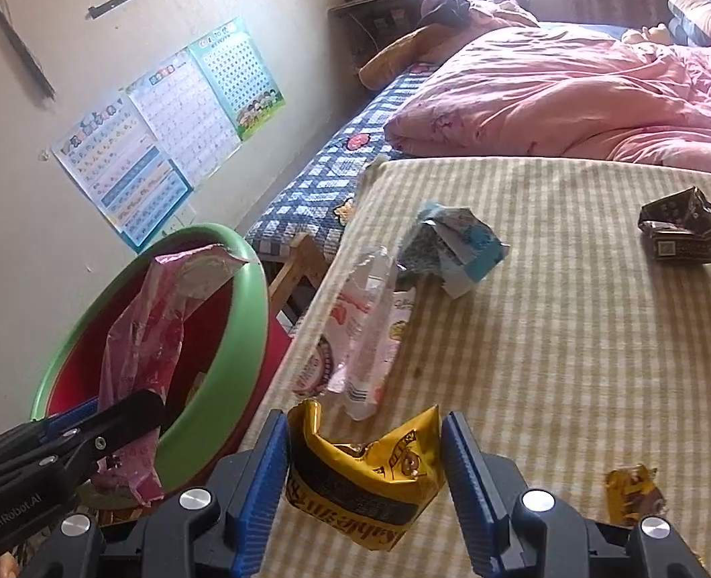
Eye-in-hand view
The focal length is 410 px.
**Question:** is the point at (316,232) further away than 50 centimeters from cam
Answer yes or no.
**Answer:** Yes.

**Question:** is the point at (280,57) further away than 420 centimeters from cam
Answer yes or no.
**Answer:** No.

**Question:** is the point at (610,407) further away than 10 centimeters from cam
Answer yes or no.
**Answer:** Yes.

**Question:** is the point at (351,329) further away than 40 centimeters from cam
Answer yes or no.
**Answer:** No.

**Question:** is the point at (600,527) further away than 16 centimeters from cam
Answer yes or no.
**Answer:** No.

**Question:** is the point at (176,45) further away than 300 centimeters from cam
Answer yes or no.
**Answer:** No.

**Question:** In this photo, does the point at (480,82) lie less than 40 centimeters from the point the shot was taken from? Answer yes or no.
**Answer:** No.

